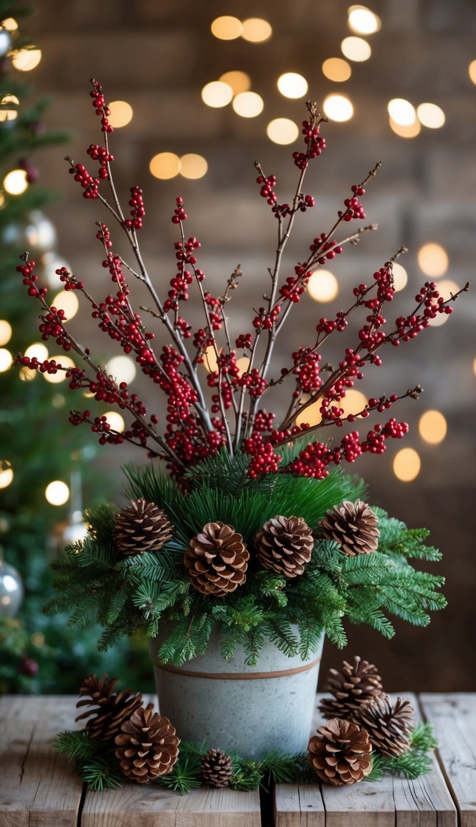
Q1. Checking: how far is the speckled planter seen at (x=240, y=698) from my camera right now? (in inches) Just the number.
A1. 45.5

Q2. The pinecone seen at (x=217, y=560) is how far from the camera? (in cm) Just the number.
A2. 109.9

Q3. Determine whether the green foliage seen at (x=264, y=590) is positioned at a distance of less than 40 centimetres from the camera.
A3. no

